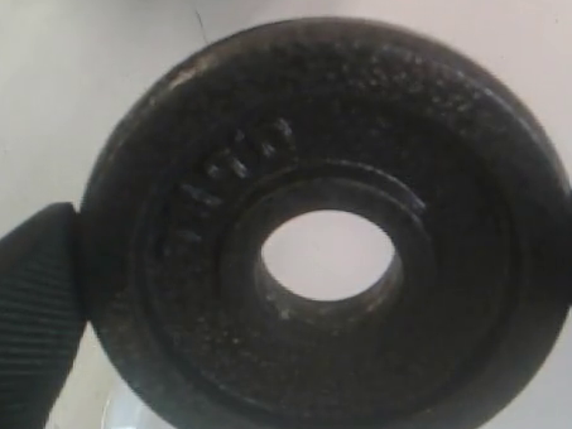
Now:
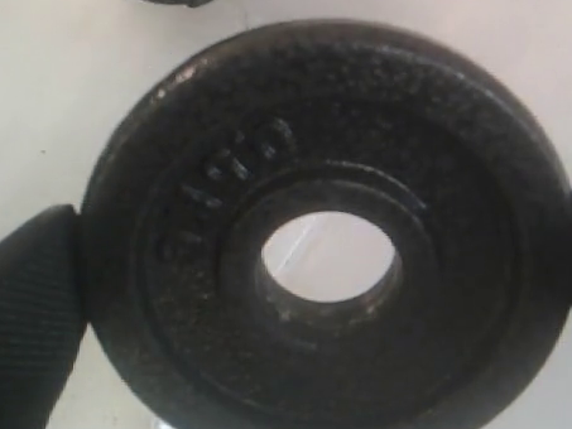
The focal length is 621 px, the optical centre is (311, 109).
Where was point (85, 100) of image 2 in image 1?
[9, 101]
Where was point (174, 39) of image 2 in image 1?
[112, 42]
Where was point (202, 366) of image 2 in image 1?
on the gripper
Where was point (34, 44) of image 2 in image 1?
out of view
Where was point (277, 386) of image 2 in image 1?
on the gripper
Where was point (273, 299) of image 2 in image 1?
on the gripper
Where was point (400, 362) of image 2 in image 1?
on the gripper
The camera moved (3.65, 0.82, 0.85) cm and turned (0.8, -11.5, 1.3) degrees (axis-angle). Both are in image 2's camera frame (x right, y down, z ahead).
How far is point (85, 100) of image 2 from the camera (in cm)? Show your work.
Same point in image 1: (9, 101)
Lens distortion: small
With the camera's turn undone = (9, 101) rotated by (-0.8, 11.5, -1.3) degrees = (151, 115)
Disparity in x = 151 - 85 = 66 px
Pixels from centre = 151 - 311 = -160 px
Depth = (focal length · move right - pixels from centre · move ahead) / disparity = (621 · 3.65 - (-160) · 0.85) / 66 = (2266.65 - (-136)) / 66 = 2402.65 / 66 = 36.4 cm
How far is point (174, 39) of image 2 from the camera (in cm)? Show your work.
Same point in image 1: (112, 42)
Lens distortion: small
With the camera's turn undone = (112, 42) rotated by (-0.8, 11.5, -1.3) degrees = (242, 56)
Disparity in x = 242 - 174 = 68 px
Pixels from centre = 242 - 311 = -69 px
Depth = (focal length · move right - pixels from centre · move ahead) / disparity = (621 · 3.65 - (-69) · 0.85) / 68 = (2266.65 - (-58.65)) / 68 = 2325.3 / 68 = 34.2 cm
